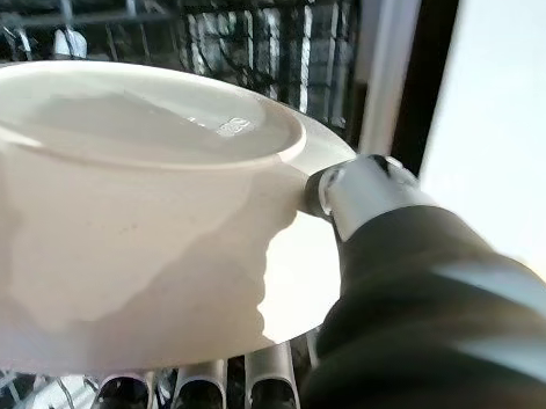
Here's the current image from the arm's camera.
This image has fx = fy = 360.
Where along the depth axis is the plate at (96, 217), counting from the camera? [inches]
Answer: It's about 3.4 inches away.
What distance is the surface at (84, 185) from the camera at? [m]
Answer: About 0.088 meters.
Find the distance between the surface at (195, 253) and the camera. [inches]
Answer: Roughly 3.5 inches from the viewpoint.
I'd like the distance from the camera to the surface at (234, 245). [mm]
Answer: Its depth is about 95 millimeters.
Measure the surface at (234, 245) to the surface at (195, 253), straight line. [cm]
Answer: Best guess: 1.1 centimeters.
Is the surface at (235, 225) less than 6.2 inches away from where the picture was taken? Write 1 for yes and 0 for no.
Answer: 1
